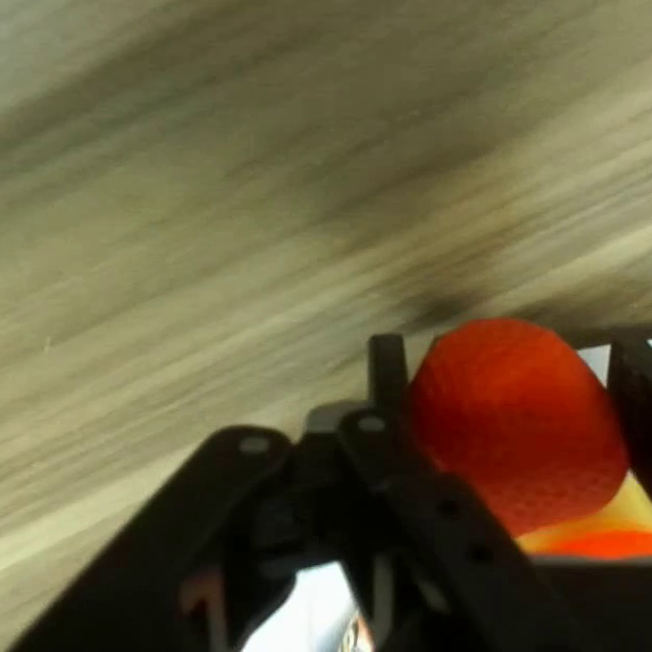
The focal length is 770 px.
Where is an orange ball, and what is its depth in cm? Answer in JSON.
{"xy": [508, 432], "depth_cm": 14.7}
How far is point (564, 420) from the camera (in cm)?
15.0
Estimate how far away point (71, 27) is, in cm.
15.0
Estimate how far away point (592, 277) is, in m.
0.20
